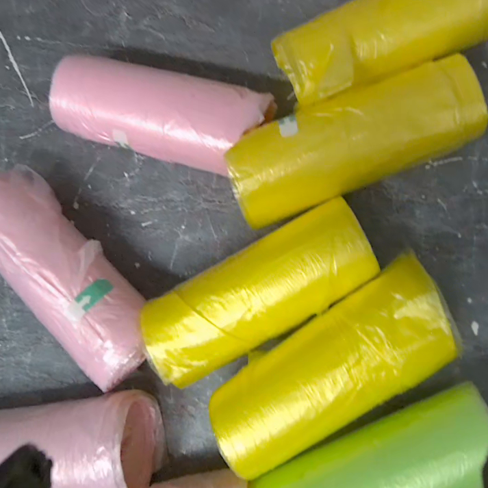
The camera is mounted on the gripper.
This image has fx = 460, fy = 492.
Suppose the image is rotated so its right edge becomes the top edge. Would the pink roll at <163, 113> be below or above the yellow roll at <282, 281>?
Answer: below
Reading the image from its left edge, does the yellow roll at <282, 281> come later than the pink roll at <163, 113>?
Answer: yes
